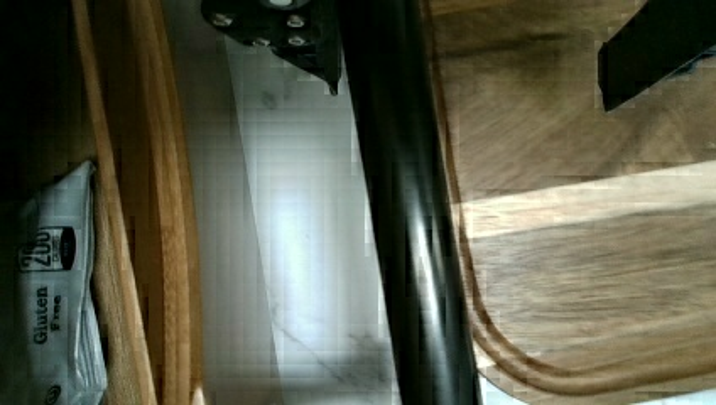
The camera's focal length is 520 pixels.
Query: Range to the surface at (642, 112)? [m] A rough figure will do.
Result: 0.20 metres
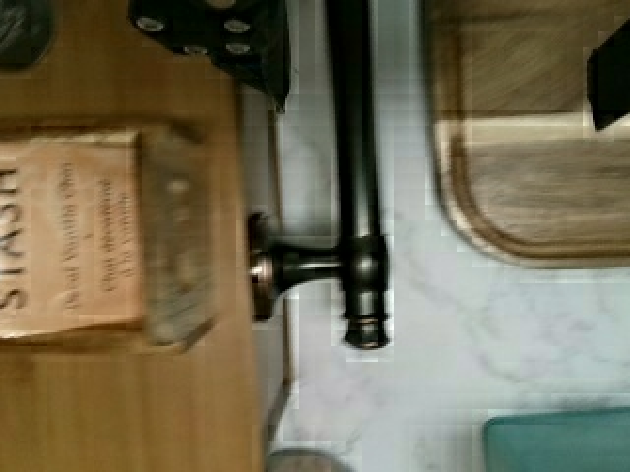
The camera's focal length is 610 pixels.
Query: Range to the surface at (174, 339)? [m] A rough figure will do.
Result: 0.19 metres
